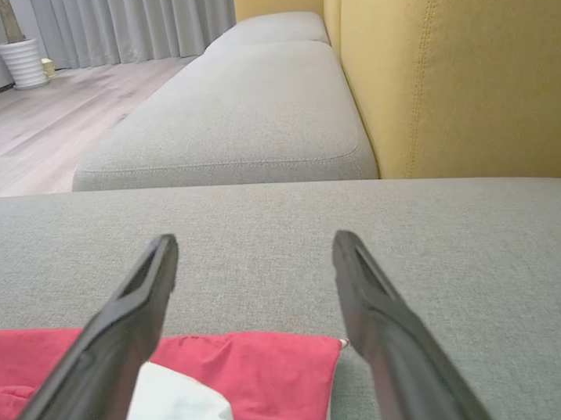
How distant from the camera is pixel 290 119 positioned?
0.727 metres

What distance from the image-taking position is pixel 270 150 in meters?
0.654

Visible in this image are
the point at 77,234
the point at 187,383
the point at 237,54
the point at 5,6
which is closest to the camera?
the point at 187,383

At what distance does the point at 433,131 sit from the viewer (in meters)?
0.555

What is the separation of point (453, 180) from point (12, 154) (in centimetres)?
197.4

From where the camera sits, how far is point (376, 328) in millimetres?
80

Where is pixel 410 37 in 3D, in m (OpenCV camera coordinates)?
(0.172, -0.229, 0.524)

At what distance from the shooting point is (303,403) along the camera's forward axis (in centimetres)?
20.9

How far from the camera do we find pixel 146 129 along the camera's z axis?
74.6 centimetres

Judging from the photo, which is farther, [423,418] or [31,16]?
[31,16]

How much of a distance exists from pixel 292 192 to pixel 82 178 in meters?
0.434

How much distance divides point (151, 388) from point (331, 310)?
138 millimetres

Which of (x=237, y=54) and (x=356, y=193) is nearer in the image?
(x=356, y=193)

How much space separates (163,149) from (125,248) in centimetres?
35.4

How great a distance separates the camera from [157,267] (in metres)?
0.092

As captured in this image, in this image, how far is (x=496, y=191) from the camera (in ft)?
1.449

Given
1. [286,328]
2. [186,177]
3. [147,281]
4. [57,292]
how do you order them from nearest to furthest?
[147,281] → [286,328] → [57,292] → [186,177]

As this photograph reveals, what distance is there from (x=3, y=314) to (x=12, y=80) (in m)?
3.755

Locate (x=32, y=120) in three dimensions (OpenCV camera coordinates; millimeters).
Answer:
(-1518, -554, 2236)

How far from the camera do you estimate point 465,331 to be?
267mm

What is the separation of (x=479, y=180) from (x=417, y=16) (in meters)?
0.224

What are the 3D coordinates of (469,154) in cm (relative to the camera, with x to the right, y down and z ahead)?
(26.3, -7.8, 55.9)

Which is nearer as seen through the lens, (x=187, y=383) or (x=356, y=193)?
(x=187, y=383)
